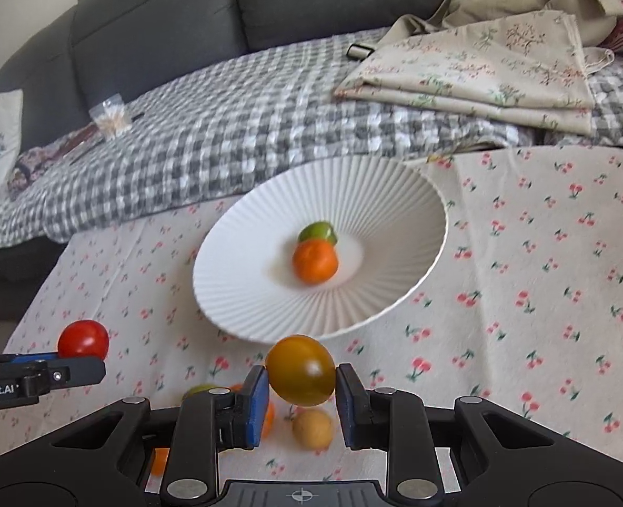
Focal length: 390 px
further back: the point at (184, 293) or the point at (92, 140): the point at (92, 140)
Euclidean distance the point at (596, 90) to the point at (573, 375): 34.2 cm
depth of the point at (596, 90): 33.6 cm
